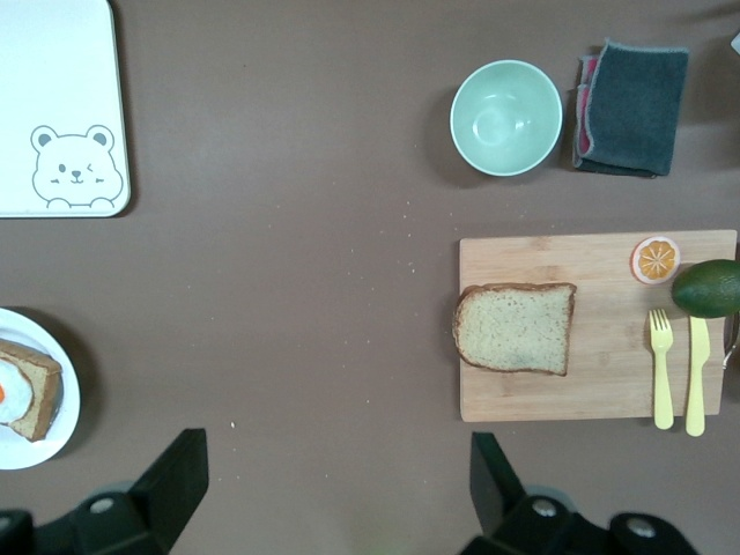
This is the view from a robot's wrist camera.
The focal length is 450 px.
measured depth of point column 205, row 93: 53.7cm
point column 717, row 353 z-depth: 55.3cm
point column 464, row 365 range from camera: 57.0cm
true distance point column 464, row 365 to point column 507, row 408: 8.1cm
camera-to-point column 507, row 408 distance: 57.6cm
